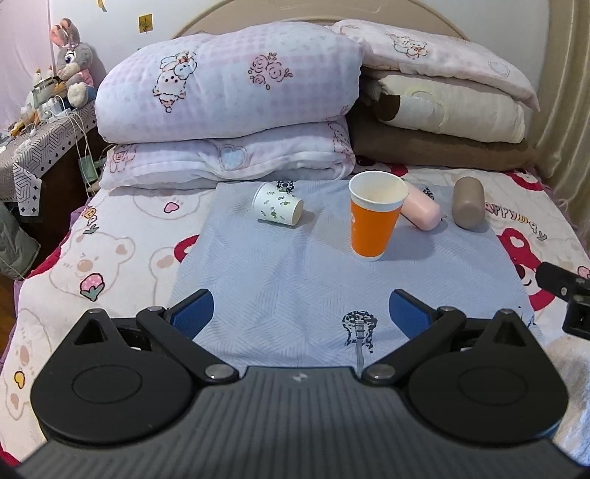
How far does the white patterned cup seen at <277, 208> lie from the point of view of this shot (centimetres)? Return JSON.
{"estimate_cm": 48.7}
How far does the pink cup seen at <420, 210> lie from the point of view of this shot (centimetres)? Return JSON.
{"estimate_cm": 47.4}
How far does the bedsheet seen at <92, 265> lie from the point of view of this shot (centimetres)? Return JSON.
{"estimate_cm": 45.3}
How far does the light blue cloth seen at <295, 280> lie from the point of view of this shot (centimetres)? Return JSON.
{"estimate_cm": 42.3}
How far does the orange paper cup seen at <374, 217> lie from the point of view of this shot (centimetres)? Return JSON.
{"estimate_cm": 37.7}
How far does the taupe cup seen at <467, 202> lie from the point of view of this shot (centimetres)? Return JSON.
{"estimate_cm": 46.1}
